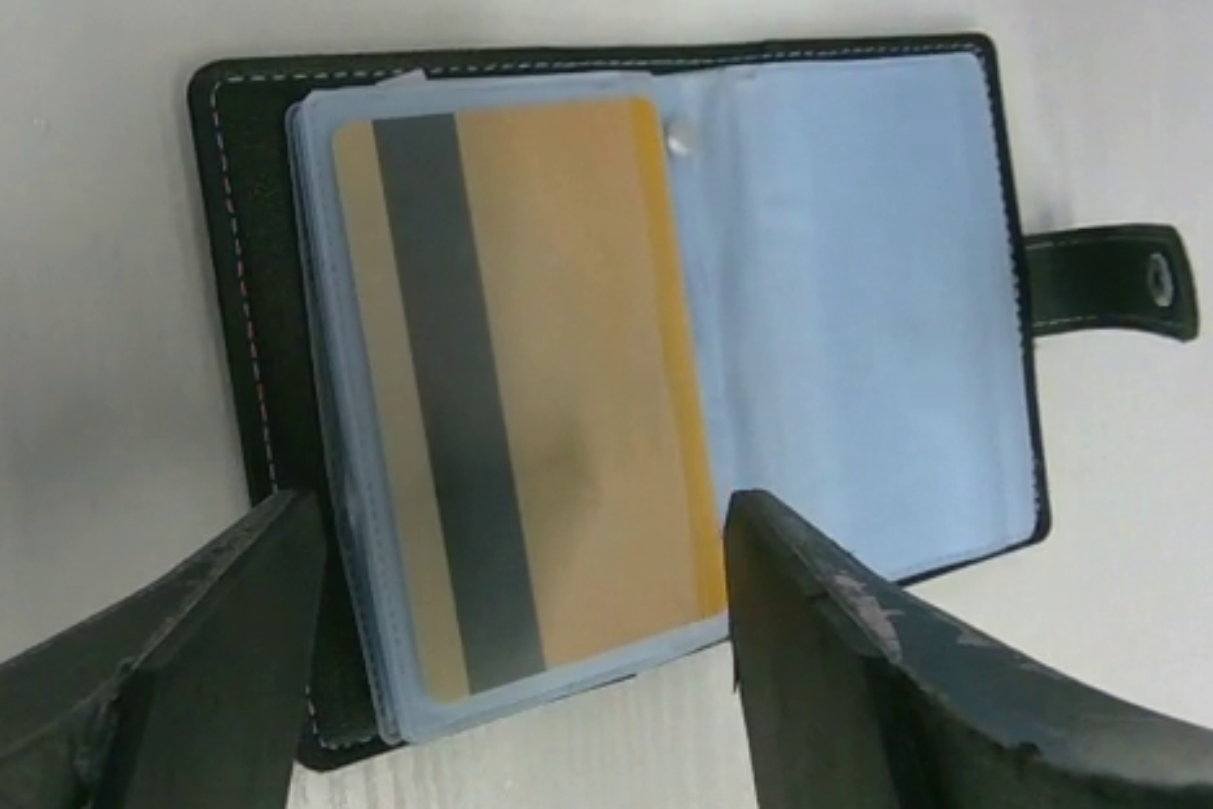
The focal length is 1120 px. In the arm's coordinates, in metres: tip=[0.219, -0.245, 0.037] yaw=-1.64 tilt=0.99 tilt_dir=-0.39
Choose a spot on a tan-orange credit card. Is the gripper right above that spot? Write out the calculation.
Tan-orange credit card: at (540, 398)
Where the gripper would land: (463, 506)
Offset right in the image ≈ 0.014 m
Offset up in the image ≈ 0.017 m
Image right, in the arm's axes = (cos(yaw), sin(yaw)) = (cos(-1.64), sin(-1.64)) = (-0.069, -0.998)
Image up, in the arm's axes = (-sin(yaw), cos(yaw)) = (0.998, -0.069)
Move = offset right × image right + offset up × image up = 0.014 × (-0.069, -0.998) + 0.017 × (0.998, -0.069) = (0.016, -0.015) m
Target = tip + move = (0.219, -0.245) + (0.016, -0.015) = (0.235, -0.260) m
Distance to move = √(0.016² + (-0.015)²) = 0.022 m
Lined up (within 0.02 m)? 0.022 ≥ 0.02, so no
